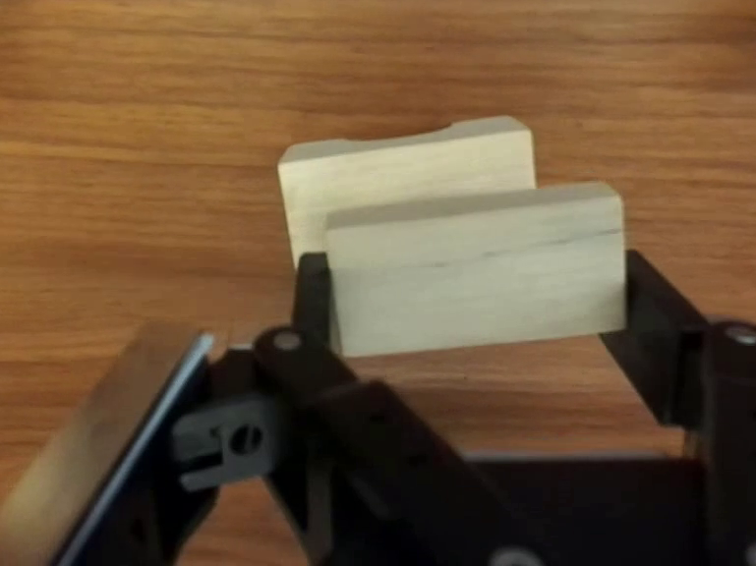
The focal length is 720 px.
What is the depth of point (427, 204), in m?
0.164
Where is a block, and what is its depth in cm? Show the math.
Pixel: (469, 159)
Edge pixels: (284, 208), (528, 129)
Apparent size = √((528 - 284)² + (208 - 129)²) = 256 px
True size ≈ 6.0 cm
Distance = focal length × true size / apparent size = 720 × 6.0 / 256 = 16.9 cm
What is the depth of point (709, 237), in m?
0.210
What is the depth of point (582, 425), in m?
0.229
